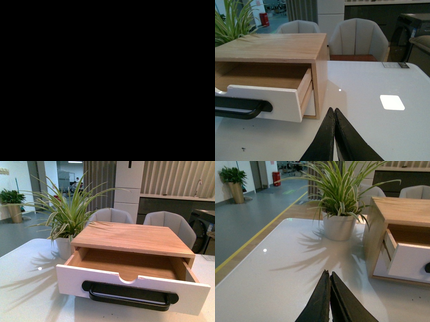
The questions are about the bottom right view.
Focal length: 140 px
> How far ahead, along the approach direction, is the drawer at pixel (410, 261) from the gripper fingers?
15.4 cm
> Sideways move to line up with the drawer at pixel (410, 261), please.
18.3 cm right
